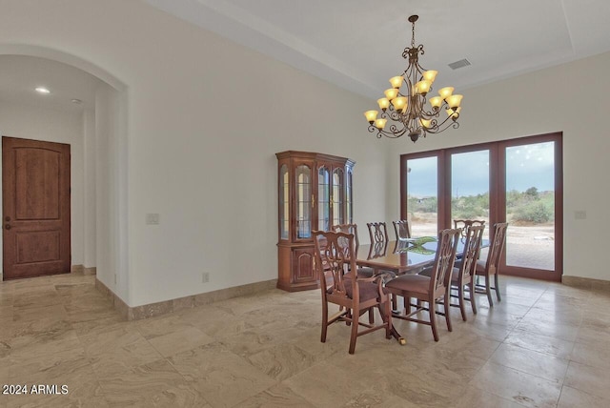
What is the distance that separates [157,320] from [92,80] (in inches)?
137

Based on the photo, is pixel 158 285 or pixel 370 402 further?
pixel 158 285

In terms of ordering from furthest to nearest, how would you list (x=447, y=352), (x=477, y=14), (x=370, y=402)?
(x=477, y=14) → (x=447, y=352) → (x=370, y=402)

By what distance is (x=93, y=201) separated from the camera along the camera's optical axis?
17.7 feet

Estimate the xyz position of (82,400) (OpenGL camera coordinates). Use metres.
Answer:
(-1.42, -1.25, -1.93)

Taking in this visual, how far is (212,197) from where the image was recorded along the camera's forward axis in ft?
12.8

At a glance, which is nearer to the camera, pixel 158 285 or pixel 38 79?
pixel 158 285

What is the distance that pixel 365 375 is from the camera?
2197 mm

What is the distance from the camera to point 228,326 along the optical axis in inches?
122

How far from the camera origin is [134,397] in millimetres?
1952

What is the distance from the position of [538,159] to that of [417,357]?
178 inches

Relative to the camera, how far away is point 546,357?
2422 mm

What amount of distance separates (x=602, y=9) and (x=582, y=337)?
12.1 ft

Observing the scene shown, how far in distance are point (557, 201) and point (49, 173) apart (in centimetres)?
879

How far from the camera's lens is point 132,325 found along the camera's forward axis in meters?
3.14

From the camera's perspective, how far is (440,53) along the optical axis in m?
4.69

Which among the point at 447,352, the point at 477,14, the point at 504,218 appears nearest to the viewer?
the point at 447,352

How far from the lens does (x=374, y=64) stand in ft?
16.8

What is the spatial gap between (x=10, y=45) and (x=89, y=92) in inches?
90.7

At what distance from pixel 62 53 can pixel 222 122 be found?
5.58ft

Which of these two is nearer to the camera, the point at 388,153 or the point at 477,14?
the point at 477,14

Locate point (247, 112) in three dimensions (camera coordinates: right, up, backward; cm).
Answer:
(-82, 130, -429)

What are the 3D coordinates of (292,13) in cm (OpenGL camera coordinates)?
(-16, 238, -379)
